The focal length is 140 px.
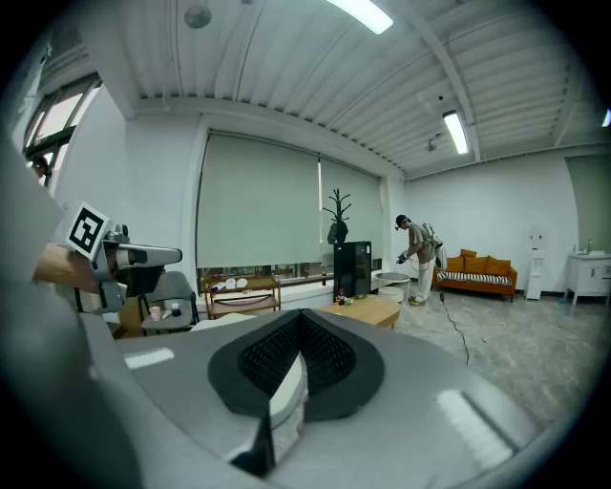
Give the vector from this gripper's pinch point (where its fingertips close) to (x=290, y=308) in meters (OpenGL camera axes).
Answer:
(-0.165, -0.859, -1.687)

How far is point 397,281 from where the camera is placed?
1.986 metres

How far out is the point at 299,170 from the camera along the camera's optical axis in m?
2.115

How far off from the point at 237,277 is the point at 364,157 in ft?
9.691

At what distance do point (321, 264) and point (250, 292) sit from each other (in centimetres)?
115.3

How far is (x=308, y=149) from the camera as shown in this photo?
2.183m

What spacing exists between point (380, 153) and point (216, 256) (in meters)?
3.457

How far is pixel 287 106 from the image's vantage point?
1549 mm

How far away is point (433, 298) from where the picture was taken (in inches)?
77.71

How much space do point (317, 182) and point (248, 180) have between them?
1.080m

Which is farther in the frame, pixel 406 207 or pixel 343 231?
pixel 406 207

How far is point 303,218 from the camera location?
7.002 feet

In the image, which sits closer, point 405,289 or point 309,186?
point 309,186

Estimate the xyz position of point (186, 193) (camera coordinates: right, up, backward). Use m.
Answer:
(-1.271, 0.493, -1.282)

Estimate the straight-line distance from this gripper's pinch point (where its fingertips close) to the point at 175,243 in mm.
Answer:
1792

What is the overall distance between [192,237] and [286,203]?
128.5cm

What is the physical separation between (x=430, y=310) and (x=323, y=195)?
97.86 inches

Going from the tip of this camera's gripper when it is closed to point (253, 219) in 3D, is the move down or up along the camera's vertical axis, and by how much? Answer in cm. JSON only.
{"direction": "up", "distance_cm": 30.7}

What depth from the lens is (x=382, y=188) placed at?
3.022 meters

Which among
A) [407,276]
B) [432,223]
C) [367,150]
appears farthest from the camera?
[432,223]

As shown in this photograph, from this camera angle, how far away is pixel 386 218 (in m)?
2.962

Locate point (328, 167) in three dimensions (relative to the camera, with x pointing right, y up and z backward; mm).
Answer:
(442, 1253, -2376)

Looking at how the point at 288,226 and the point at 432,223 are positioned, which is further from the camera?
the point at 432,223

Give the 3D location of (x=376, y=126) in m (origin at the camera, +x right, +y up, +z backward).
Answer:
(1.162, 1.790, -1.819)

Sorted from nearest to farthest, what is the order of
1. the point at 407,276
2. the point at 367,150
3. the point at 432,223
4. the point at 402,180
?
1. the point at 407,276
2. the point at 367,150
3. the point at 432,223
4. the point at 402,180

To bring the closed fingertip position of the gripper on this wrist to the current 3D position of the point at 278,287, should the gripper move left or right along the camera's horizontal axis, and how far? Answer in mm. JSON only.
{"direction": "left", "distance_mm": 238}

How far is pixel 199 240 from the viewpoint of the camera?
1.499 metres
